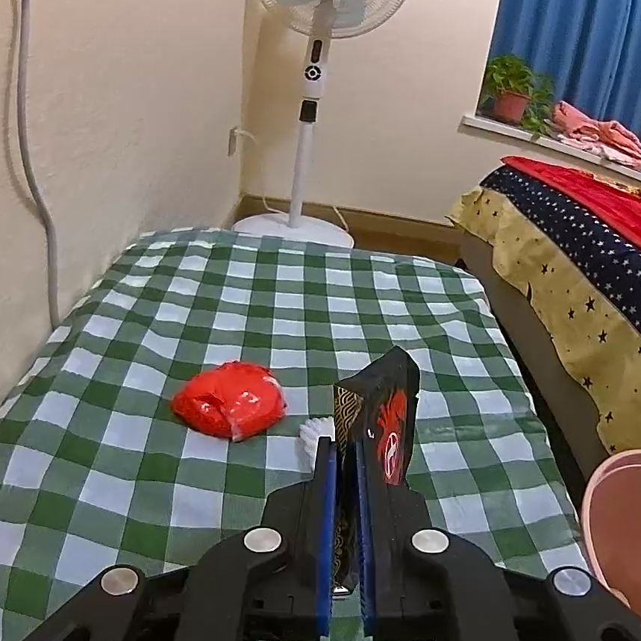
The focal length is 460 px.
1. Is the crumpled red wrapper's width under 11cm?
yes
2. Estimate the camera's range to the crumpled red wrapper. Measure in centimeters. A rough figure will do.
32cm
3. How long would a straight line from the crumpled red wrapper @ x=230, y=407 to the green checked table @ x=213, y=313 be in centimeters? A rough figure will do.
17cm
